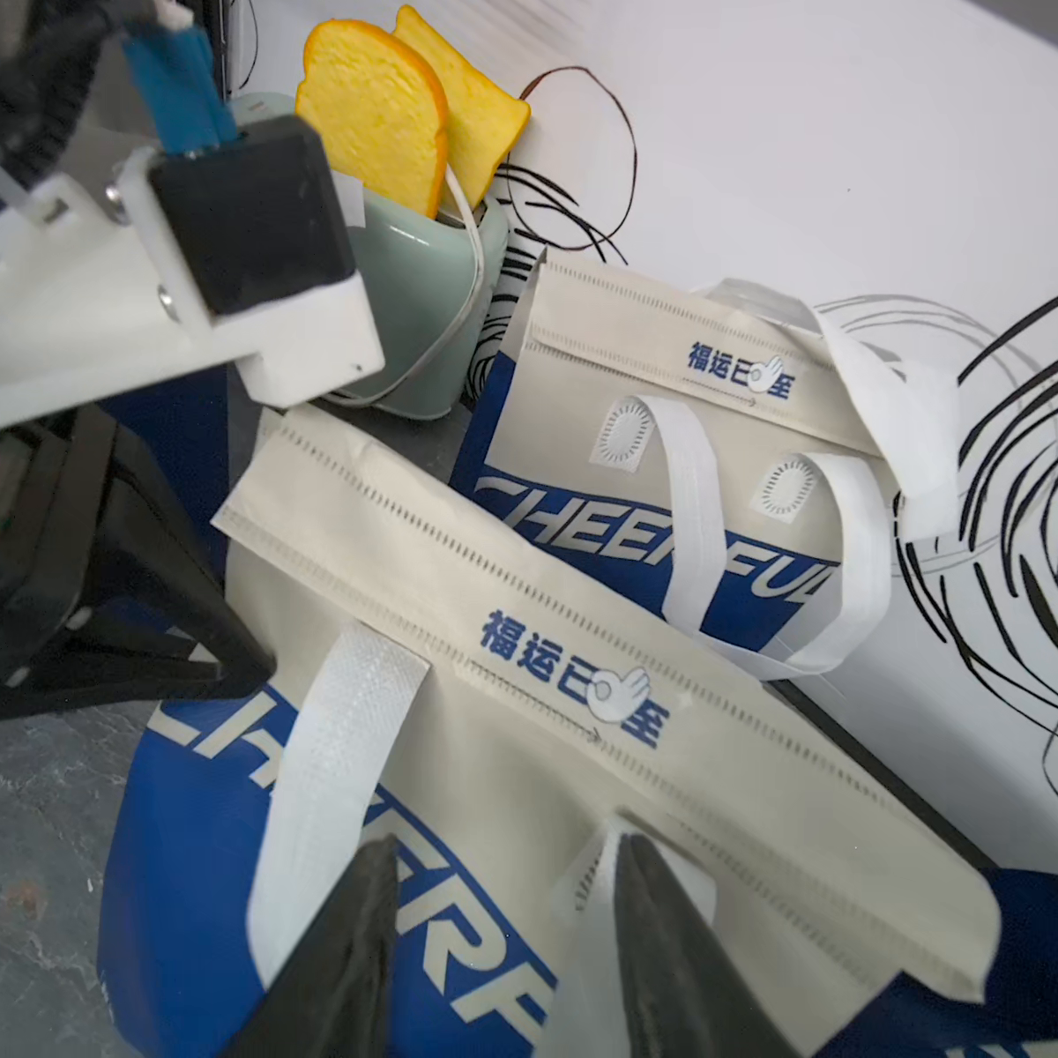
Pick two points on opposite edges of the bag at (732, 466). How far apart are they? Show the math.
Actual span ~ 17.9 cm
Opposite edges: (500, 351), (890, 544)
Span in pixels = sqrt((890 - 500)**2 + (544 - 351)**2) = 435 px
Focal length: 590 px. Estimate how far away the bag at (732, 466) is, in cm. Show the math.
Distance from the camera = focal length * actual span / span in pixels = 590 * 17.9 / 435 = 24.3 cm
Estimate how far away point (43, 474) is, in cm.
12.1
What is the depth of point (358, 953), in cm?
7.1
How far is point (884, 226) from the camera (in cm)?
35.7
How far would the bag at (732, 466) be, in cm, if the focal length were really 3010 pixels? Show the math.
Distance from the camera = focal length * actual span / span in pixels = 3010 * 17.9 / 435 = 123.9 cm
